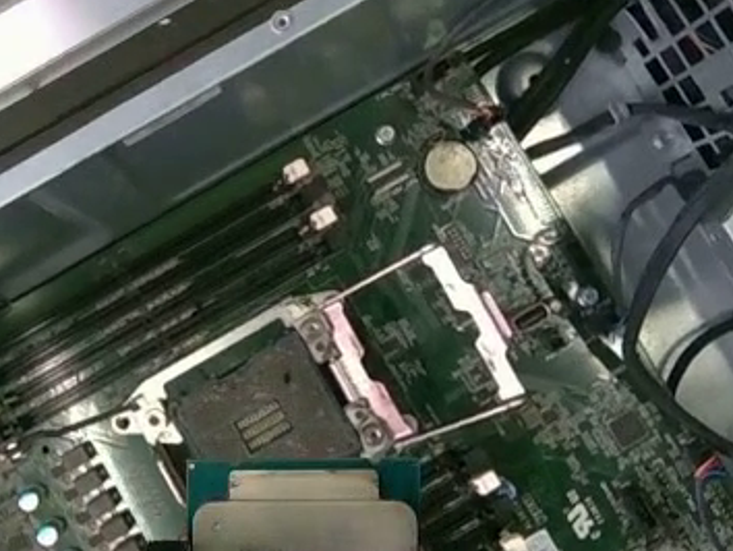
Tell me how far into the scene the cpu cover near x=440, y=326 sits, measured from the camera.
About 32.8 cm
Tell me how far into the scene the spot at x=5, y=27 sits, measured from the camera.
About 33.9 cm
Tell me how far into the scene the spot at x=168, y=195 sits, measured from the camera.
About 30.2 cm
Tell me how far into the scene the spot at x=390, y=438 sits, measured from the camera.
About 31.4 cm
Tell me how far into the scene the spot at x=638, y=355 sits, measured from the camera.
About 31.9 cm
